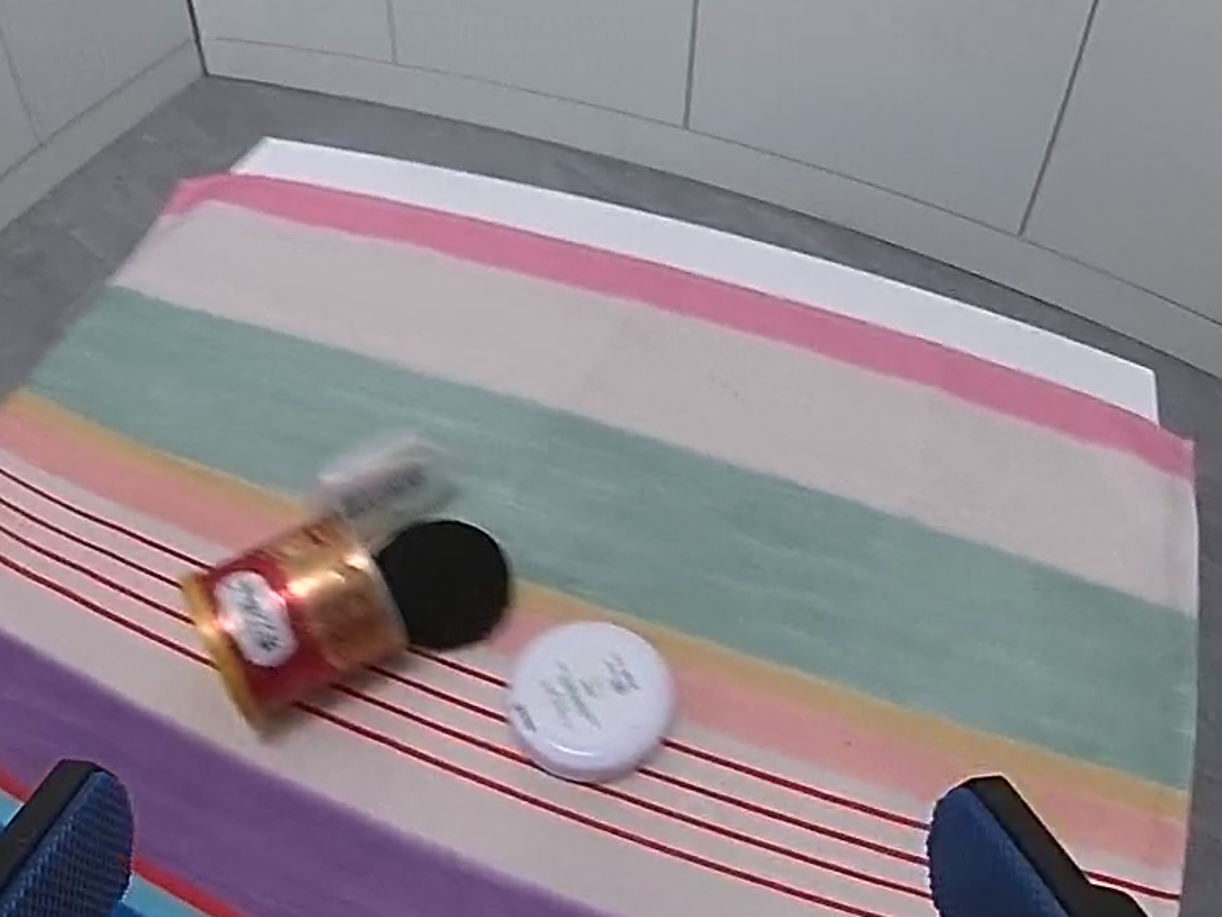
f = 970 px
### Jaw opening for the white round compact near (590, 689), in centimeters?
About 5.7 centimeters.

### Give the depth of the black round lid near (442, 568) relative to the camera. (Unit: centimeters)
About 36.5 centimeters.

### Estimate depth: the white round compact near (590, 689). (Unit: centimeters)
About 32.1 centimeters.

